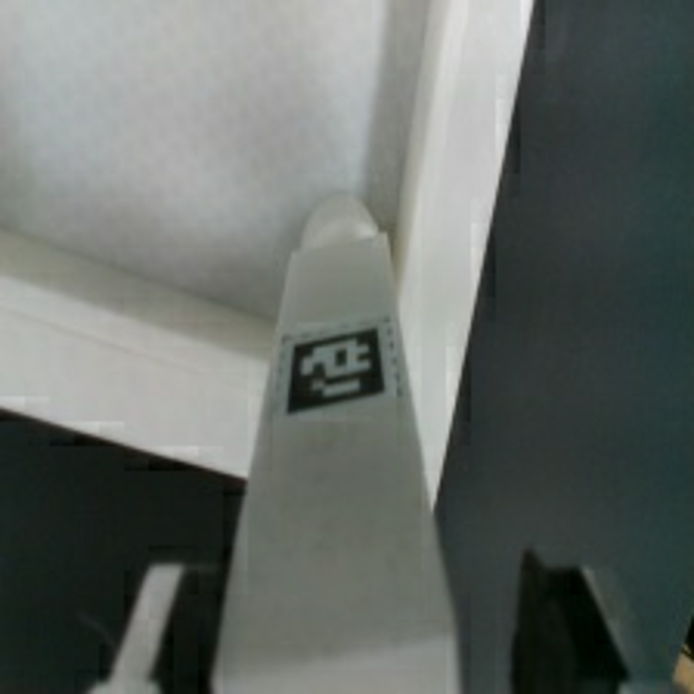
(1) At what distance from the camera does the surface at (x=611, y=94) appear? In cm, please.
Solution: 19.3 centimetres.
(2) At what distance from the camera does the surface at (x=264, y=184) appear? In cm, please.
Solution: 18.6 centimetres.
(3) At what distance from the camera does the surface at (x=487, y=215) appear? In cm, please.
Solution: 16.9 centimetres.
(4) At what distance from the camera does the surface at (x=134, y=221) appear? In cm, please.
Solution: 18.5 centimetres.
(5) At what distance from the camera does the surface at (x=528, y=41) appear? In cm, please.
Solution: 18.6 centimetres.
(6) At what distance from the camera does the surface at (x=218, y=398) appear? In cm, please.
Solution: 17.4 centimetres.
